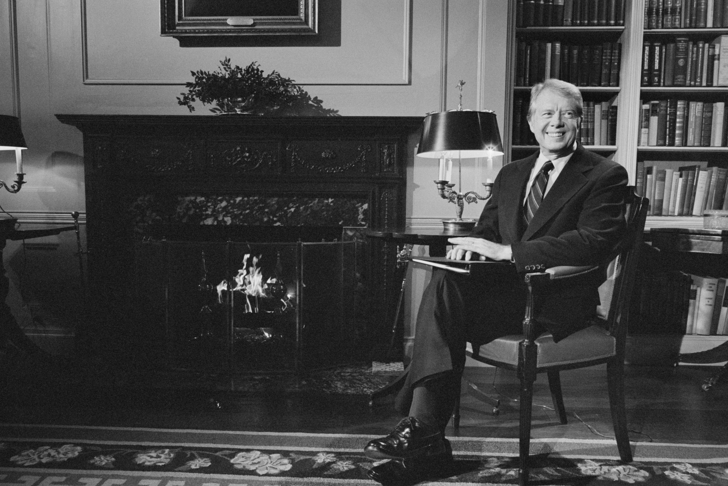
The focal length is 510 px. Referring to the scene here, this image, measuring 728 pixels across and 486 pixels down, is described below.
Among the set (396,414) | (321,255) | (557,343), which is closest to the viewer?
(557,343)

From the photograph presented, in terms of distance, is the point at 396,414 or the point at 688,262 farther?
the point at 688,262

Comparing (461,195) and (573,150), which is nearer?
(573,150)

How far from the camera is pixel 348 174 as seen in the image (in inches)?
105

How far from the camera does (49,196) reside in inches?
111

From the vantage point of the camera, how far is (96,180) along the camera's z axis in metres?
2.70

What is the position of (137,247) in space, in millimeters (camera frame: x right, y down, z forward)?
(-1171, 22, 2635)

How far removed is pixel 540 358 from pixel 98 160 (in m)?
2.39

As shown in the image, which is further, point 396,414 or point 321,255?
point 321,255

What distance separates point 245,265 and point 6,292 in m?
1.23

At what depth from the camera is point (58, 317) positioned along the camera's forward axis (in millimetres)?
2893

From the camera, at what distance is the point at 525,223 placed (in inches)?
68.0

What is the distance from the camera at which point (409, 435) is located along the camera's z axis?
4.86 feet

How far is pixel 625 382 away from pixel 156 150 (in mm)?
2661

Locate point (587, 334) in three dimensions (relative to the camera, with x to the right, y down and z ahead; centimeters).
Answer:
(68, 28, 155)

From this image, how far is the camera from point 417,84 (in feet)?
8.98

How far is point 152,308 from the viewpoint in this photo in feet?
8.70

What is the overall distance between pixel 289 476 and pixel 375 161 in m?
1.62

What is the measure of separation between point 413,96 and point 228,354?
1.63 meters

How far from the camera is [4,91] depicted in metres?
2.81

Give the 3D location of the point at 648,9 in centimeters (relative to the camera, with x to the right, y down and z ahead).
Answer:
(154, -126, 275)

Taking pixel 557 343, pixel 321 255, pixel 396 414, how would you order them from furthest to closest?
1. pixel 321 255
2. pixel 396 414
3. pixel 557 343

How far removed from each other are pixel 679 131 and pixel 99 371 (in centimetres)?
329
